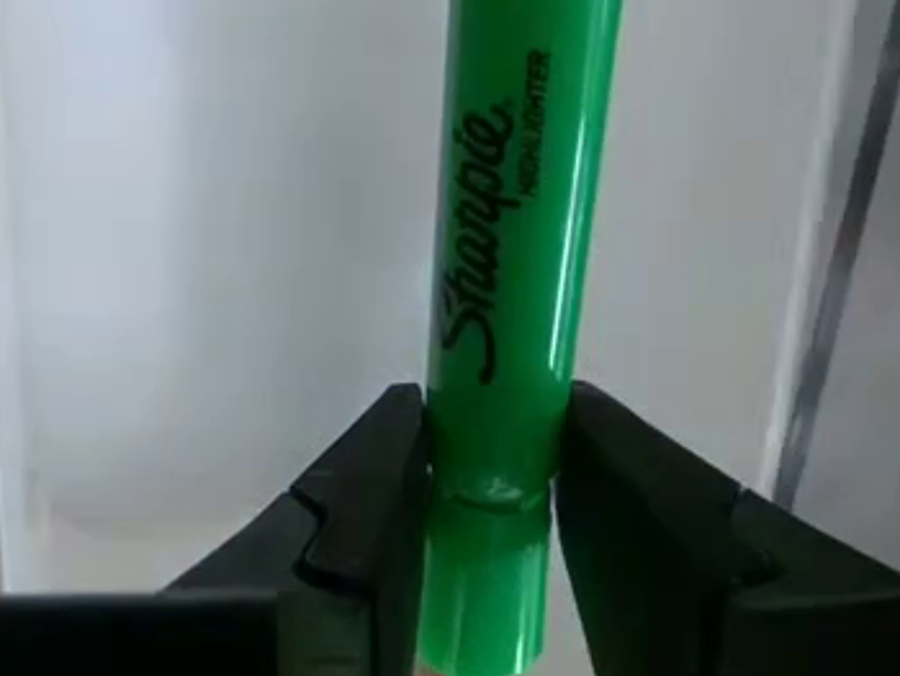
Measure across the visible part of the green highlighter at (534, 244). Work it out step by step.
Physical size: about 1.6 cm
Endpoints: (437, 235), (588, 250)
Size in the image = sqrt((588 - 437)^2 + (250 - 235)^2) = 152 px
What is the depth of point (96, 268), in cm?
17.4
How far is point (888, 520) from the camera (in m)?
1.776
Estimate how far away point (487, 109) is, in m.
0.082
